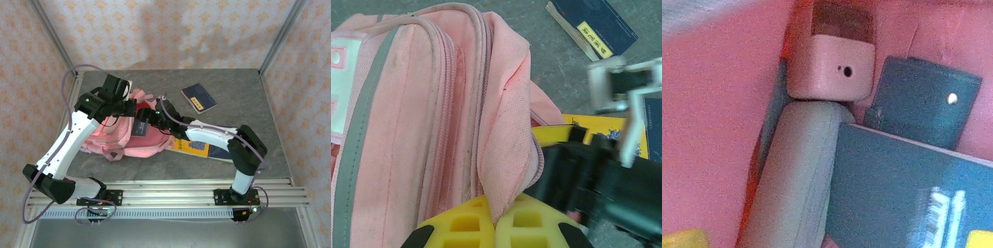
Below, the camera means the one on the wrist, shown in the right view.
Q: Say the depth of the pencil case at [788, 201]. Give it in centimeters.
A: Estimated at 26 cm.
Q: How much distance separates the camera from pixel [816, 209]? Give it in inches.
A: Pixel [816, 209] sits about 10 in away.
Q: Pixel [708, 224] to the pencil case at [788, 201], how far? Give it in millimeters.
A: It comes to 67 mm.
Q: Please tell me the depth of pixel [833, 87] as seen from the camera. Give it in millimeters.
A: Approximately 252 mm.
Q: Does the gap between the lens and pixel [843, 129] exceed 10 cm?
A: yes
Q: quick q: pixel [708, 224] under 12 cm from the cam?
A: no
